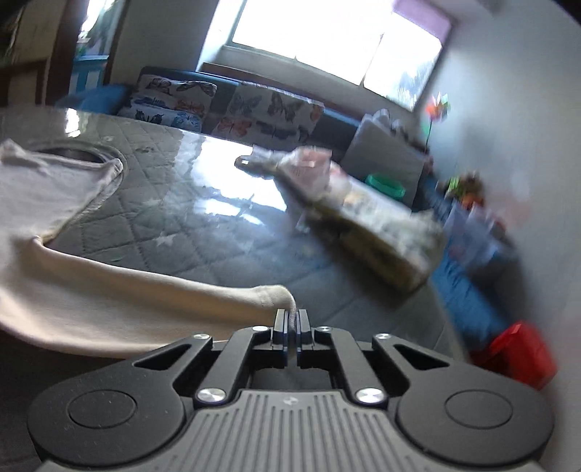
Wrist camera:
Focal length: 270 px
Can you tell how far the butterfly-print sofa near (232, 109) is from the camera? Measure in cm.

Estimated at 157.8 centimetres.

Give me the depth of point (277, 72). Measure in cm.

Estimated at 206.6 centimetres.

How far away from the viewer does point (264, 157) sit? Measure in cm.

Close to 49.3 centimetres.

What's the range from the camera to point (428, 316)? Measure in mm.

About 300 millimetres from the camera.

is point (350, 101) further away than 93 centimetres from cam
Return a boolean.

true

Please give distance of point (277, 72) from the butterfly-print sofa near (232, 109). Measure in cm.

Looks like 88.3 centimetres.

